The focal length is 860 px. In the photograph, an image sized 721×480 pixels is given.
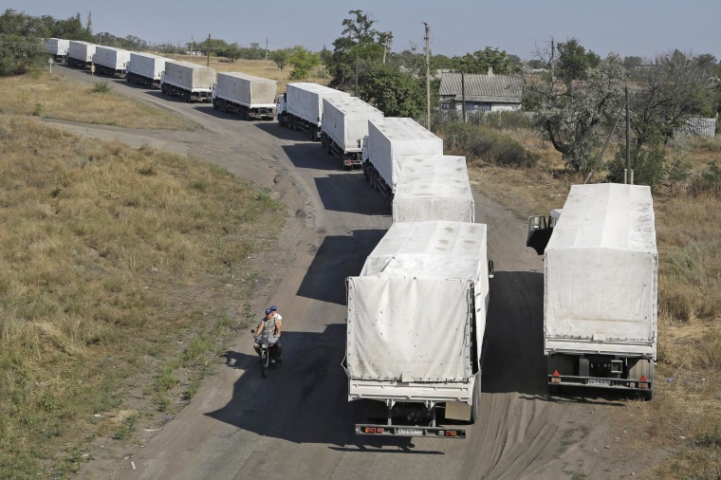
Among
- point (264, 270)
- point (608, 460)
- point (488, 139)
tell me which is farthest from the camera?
point (488, 139)

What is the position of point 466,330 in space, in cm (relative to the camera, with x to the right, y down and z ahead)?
(165, 141, 1341)

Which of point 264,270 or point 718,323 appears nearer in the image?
point 718,323

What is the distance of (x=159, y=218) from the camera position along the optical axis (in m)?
29.2

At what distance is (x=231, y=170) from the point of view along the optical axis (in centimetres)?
3944

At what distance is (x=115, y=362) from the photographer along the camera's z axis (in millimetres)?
17609

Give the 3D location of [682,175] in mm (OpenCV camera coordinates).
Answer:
(13734, -2771, 36750)

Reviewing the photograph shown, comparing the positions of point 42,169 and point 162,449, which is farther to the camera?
point 42,169

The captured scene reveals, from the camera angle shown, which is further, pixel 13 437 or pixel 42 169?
pixel 42 169

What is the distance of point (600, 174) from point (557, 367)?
90.0 ft

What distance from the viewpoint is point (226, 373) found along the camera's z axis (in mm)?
17406

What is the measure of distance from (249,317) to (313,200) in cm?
1412

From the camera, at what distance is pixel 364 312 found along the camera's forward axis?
13.6 meters

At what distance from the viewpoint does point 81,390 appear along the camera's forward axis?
15.9m

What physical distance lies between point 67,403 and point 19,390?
954mm

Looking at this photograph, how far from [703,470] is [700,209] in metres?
21.2

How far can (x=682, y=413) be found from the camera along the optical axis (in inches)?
590

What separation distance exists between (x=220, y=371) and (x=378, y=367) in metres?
5.08

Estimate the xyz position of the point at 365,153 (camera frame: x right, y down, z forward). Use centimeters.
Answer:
(23, -379, 3766)

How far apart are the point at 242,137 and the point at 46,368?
3387 cm

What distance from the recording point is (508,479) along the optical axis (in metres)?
12.8

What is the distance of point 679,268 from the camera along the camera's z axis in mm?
23047

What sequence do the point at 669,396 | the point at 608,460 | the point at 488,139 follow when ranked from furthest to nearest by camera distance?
1. the point at 488,139
2. the point at 669,396
3. the point at 608,460
